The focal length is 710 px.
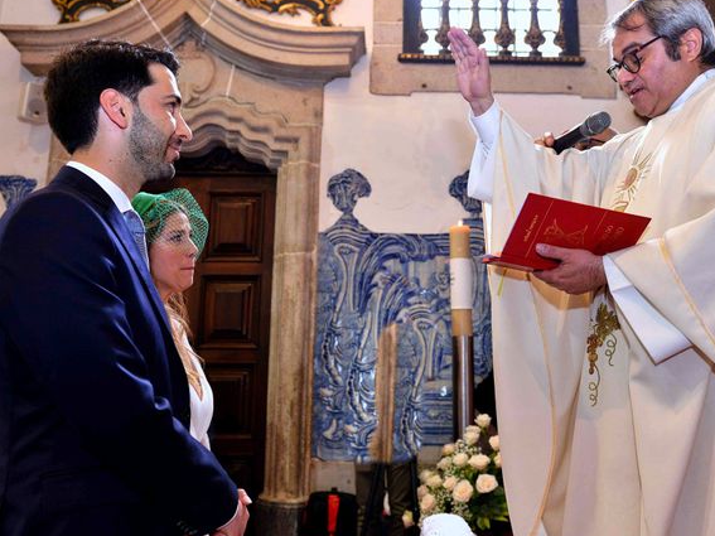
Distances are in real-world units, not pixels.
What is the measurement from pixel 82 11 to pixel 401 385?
396 cm

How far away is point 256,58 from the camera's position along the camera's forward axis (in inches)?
213

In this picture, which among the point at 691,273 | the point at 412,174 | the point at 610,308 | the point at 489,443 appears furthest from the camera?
the point at 412,174

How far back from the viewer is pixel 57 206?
1.35m

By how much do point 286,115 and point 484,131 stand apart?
3250mm

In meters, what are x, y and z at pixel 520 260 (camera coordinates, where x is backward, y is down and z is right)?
(-2.02, -0.02, 0.47)

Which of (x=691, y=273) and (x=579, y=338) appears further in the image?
(x=579, y=338)

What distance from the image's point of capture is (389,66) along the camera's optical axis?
5606mm

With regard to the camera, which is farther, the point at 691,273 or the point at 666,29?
the point at 666,29

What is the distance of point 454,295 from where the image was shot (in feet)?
14.6

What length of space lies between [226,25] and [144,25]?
2.15 ft

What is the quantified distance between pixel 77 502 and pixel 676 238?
1621 mm

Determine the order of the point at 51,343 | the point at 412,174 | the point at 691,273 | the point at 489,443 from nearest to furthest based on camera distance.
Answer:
the point at 51,343
the point at 691,273
the point at 489,443
the point at 412,174

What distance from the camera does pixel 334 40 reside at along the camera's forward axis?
5.29 metres

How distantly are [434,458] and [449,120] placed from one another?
2560mm

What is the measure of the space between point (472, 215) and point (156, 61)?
3.82 m

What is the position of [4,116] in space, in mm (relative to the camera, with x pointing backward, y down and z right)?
(-5612, -1200, -2800)

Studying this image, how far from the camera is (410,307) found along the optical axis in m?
5.23

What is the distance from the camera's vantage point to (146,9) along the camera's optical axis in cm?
552

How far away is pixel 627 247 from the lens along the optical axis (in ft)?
6.78

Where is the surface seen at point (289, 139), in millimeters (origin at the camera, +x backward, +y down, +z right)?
(-5458, -995, -526)

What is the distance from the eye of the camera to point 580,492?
222cm

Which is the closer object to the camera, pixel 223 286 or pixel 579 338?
pixel 579 338
